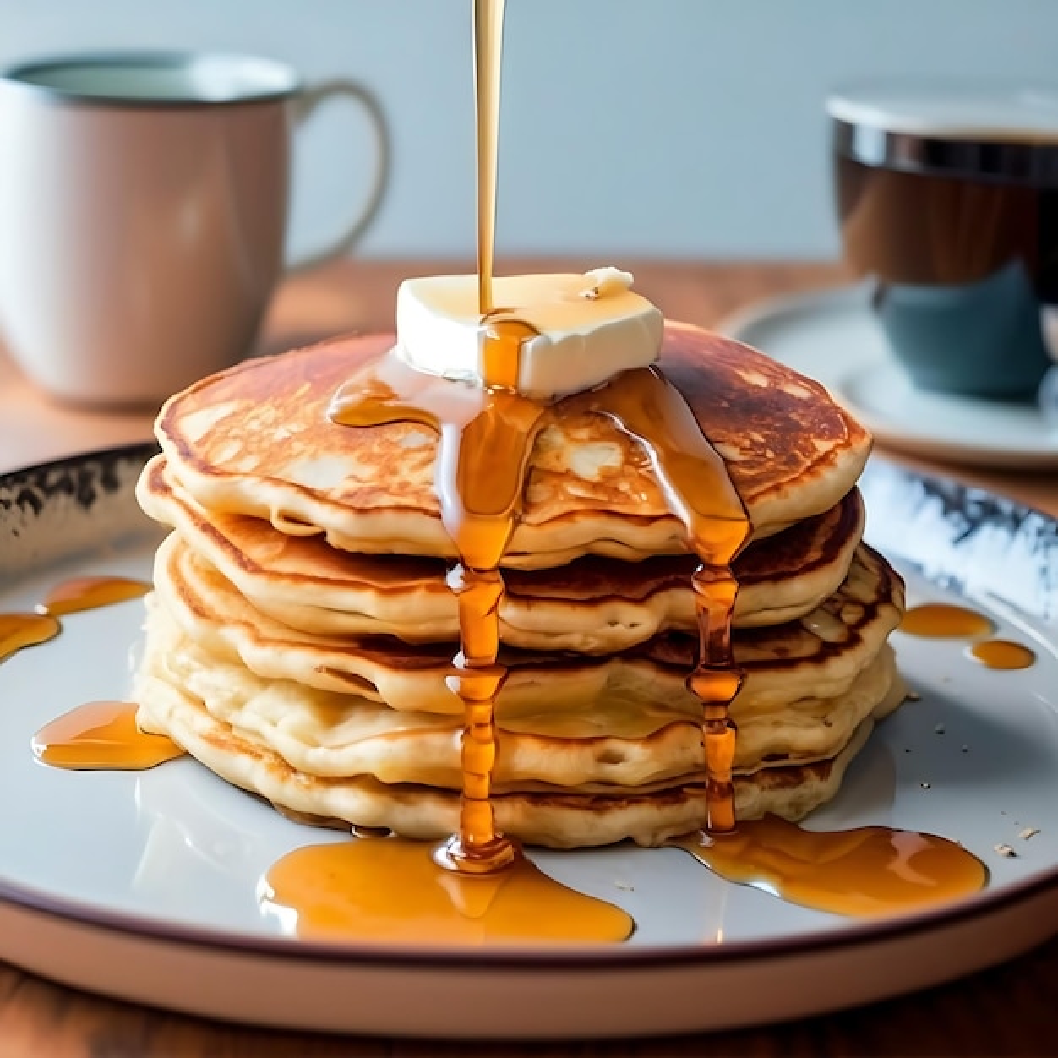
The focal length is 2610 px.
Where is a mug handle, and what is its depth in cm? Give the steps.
Pixel: (377, 174)
Opposite edges: (343, 252), (352, 81)
Apparent span = √((352 - 343)² + (252 - 81)²) = 171 px
Actual span ≈ 4.7 cm
Depth = focal length · actual span / apparent span = 2610 · 4.7 / 171 = 71.7 cm
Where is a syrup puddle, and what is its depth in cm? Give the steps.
Pixel: (428, 898)
Opposite edges: (262, 884), (634, 925)
Apparent span = √((634 - 262)² + (925 - 884)²) = 374 px
Actual span ≈ 5.7 cm
Depth = focal length · actual span / apparent span = 2610 · 5.7 / 374 = 39.8 cm
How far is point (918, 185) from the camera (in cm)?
64.4
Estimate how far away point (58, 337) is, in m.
0.652
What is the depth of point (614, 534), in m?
0.418
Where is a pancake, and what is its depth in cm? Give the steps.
Pixel: (580, 600)
Opposite edges: (154, 594), (898, 614)
Apparent span = √((898 - 154)² + (614 - 594)²) = 744 px
Actual span ≈ 12.2 cm
Depth = focal length · actual span / apparent span = 2610 · 12.2 / 744 = 42.8 cm
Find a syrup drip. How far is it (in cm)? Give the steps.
Pixel: (477, 538)
Opposite edges: (487, 330), (492, 867)
Apparent span = √((492 - 487)² + (867 - 330)²) = 537 px
Actual span ≈ 8.6 cm
Depth = focal length · actual span / apparent span = 2610 · 8.6 / 537 = 41.8 cm
